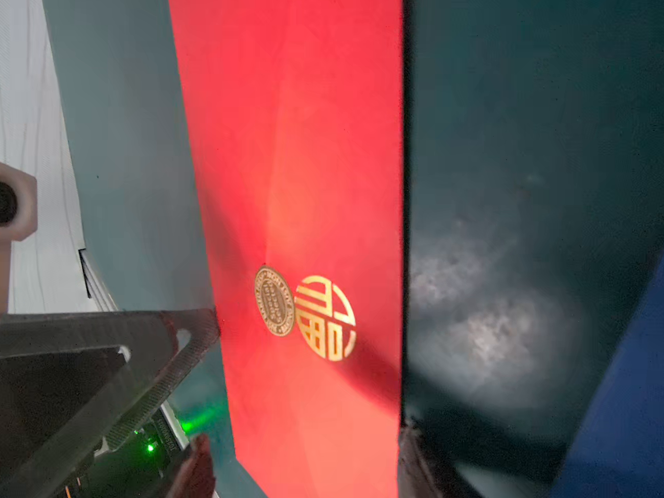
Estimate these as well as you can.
- How far should the end effector advance along its axis to be level with the red envelope? Use a full sentence.
- Along the gripper's pointing direction, the red envelope lies ahead of the fingertips by 4.5 cm.
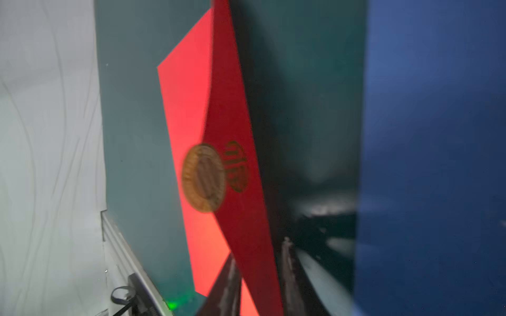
- How far should the end effector advance along its axis to be level with the gold emblem near 236,166? Use a full sentence.
- Along the gripper's pointing direction, the gold emblem near 236,166 lies ahead of the fingertips by 1.1 cm.
